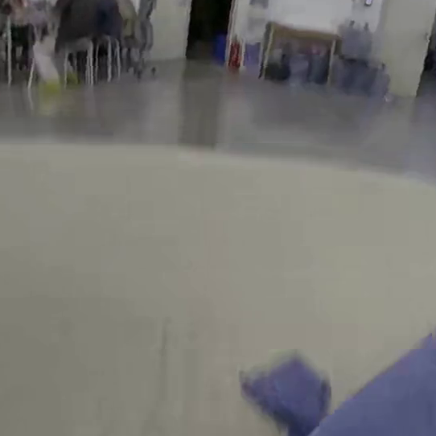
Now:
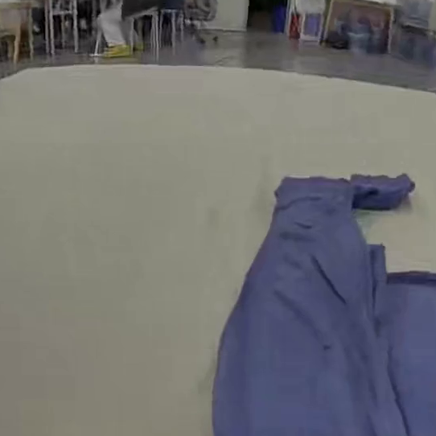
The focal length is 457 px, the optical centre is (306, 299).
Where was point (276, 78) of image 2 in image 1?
[196, 161]
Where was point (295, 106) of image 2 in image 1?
[212, 215]
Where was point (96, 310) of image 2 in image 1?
out of view
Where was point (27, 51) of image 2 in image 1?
out of view
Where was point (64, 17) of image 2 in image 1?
out of view
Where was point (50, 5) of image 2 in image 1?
out of view
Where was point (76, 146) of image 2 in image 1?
out of view
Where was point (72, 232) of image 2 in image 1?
out of view
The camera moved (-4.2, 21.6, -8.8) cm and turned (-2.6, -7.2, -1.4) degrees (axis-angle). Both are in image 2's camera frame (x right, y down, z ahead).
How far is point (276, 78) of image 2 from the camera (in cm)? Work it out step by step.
Same point in image 1: (196, 161)
Lens distortion: too large to triangulate
Estimated depth ≈ 115.4 cm
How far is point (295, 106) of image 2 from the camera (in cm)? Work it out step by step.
Same point in image 1: (212, 215)
Lens distortion: too large to triangulate
Estimated depth ≈ 91.7 cm
